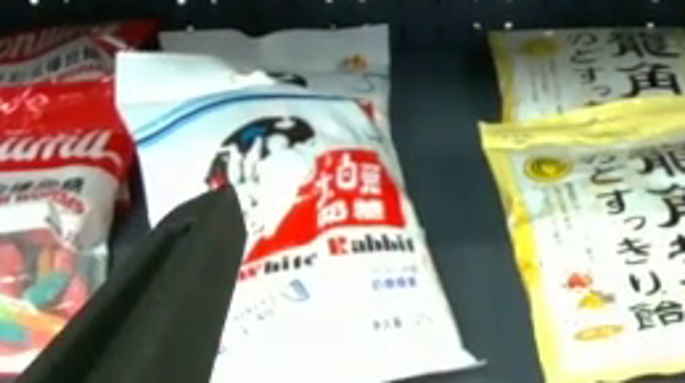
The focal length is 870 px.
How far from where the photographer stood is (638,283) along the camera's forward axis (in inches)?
14.44

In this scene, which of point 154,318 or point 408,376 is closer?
point 154,318

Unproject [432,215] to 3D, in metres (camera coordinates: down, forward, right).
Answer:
(0.012, 0.440, 0.046)

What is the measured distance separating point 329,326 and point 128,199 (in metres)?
0.151

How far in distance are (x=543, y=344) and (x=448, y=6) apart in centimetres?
25.2

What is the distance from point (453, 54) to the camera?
543mm

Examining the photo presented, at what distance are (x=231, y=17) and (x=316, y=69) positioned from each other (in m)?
0.076

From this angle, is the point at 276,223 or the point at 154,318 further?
the point at 276,223

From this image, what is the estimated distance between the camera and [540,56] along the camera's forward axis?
19.68 inches

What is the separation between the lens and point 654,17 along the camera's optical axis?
1.713 ft

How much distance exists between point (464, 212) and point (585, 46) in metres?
0.139

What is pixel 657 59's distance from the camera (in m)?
0.482

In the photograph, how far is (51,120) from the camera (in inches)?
18.60

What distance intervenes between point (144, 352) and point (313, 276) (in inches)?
10.50

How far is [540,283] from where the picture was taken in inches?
14.84

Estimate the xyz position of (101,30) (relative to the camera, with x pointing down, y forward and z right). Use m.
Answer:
(-0.091, 0.546, -0.133)

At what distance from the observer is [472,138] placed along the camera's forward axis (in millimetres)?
480

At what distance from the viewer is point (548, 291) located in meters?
0.373

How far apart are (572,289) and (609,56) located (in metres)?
0.176

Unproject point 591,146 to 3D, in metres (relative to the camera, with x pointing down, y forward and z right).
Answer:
(-0.024, 0.441, 0.128)

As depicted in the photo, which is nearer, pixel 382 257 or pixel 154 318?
pixel 154 318
